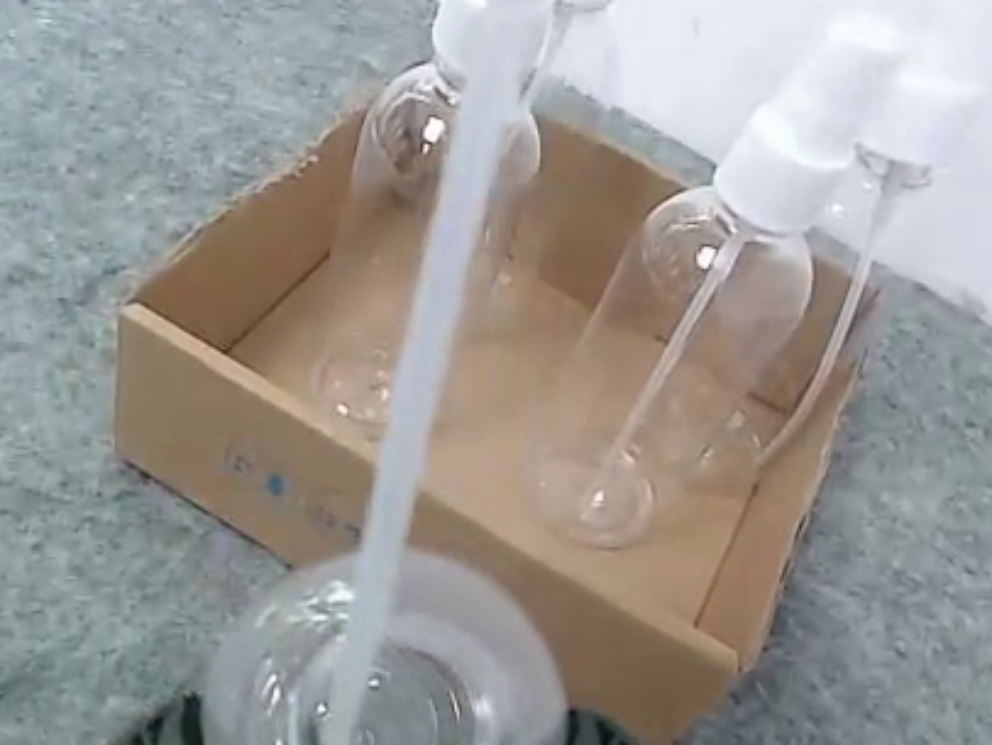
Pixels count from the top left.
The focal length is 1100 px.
If the spray-topped bottle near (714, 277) were slid to the cardboard box near (653, 624), which way would it move in the image, down or up?
down
Considering the gripper fingers open to 8.6 cm, is the spray-topped bottle narrow enough to fit between them? Answer yes or no.
yes
